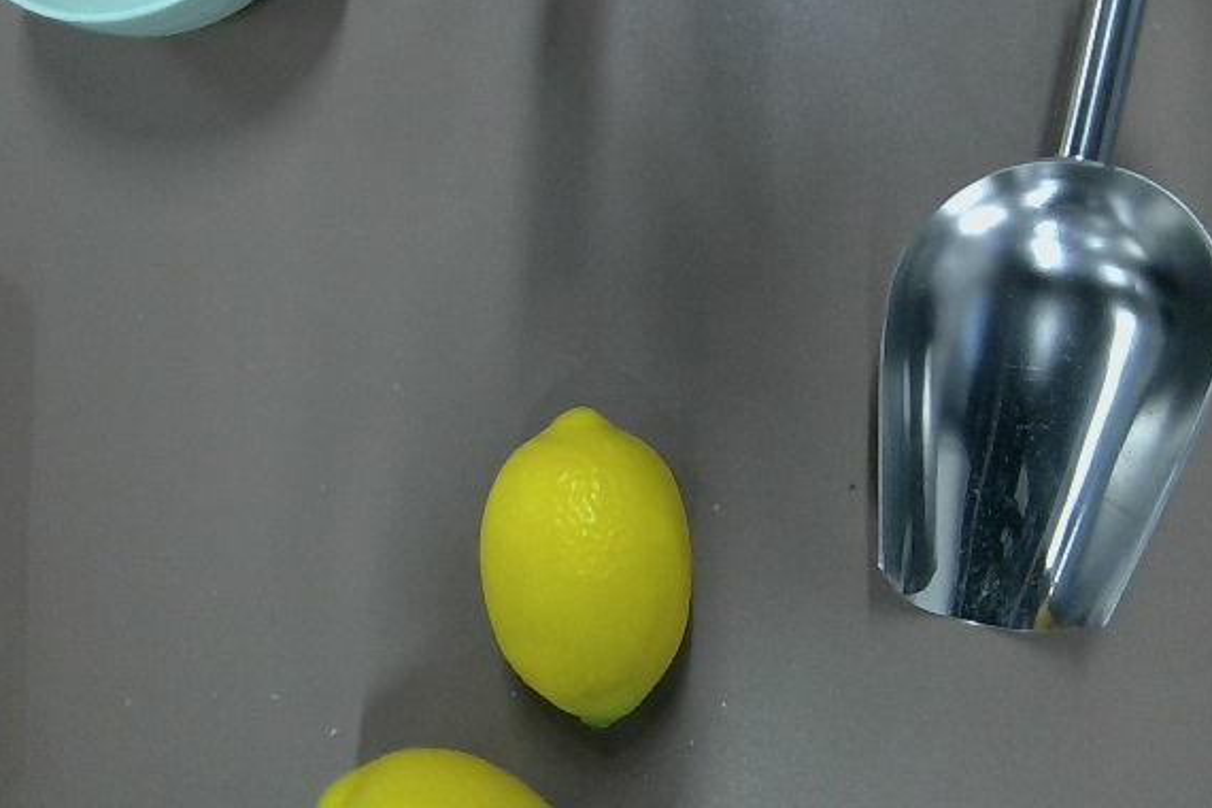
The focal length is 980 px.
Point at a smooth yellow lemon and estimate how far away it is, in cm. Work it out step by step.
Position in the image: (587, 558)
Endpoints: (585, 409), (585, 721)
Apparent span = 721 − 409 = 312 px
Actual span ≈ 9.1 cm
Distance = focal length × actual span / apparent span = 980 × 9.1 / 312 = 28.6 cm
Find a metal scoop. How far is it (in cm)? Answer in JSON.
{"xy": [1059, 307], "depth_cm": 30.3}
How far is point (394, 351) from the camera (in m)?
0.357
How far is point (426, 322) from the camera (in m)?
0.357
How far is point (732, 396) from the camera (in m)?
0.340
